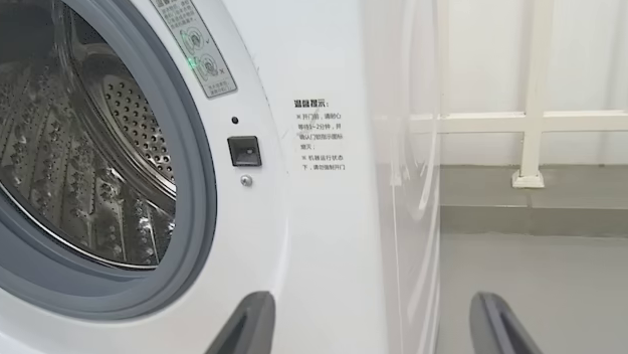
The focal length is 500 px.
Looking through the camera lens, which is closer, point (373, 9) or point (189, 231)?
point (373, 9)

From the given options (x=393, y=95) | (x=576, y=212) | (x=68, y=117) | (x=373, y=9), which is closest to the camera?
(x=373, y=9)

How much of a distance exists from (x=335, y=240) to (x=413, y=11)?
0.217m

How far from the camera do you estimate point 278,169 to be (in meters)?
0.350

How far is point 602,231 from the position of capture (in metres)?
1.045

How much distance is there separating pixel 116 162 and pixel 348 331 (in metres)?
0.521

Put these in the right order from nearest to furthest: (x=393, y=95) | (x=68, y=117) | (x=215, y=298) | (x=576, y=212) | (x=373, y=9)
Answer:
1. (x=373, y=9)
2. (x=393, y=95)
3. (x=215, y=298)
4. (x=68, y=117)
5. (x=576, y=212)

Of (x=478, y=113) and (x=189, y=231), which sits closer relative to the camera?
(x=189, y=231)

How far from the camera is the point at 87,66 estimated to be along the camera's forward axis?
0.750 m

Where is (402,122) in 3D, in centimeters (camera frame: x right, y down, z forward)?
(6.9, -4.3, 39.1)

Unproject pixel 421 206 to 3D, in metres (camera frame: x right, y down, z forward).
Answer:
(0.113, 0.031, 0.514)

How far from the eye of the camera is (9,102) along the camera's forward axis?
2.030 feet

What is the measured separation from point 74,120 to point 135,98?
8.7 centimetres

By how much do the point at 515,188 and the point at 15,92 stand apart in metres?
0.975

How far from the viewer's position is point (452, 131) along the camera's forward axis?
111.5 cm

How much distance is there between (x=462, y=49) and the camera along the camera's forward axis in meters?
1.145

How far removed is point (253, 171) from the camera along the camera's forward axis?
36.0 centimetres

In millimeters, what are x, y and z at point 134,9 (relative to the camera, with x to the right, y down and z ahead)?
(-116, -108, 340)

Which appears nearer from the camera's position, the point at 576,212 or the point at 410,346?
the point at 410,346

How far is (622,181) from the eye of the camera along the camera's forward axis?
1.120m

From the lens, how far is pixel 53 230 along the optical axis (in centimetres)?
57.1

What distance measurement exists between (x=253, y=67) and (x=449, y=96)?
94.7 centimetres

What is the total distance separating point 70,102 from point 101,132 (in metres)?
0.057
